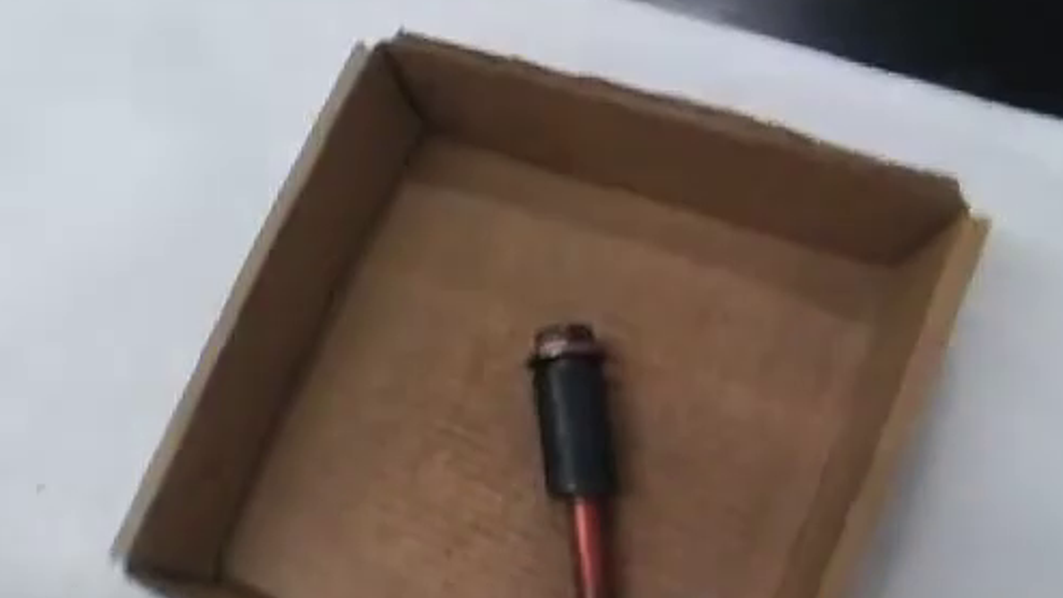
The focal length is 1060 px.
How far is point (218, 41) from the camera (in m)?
0.337
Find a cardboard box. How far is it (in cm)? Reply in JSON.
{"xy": [407, 452], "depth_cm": 28.9}
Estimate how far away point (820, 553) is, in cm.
23.1
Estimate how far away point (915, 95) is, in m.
0.281
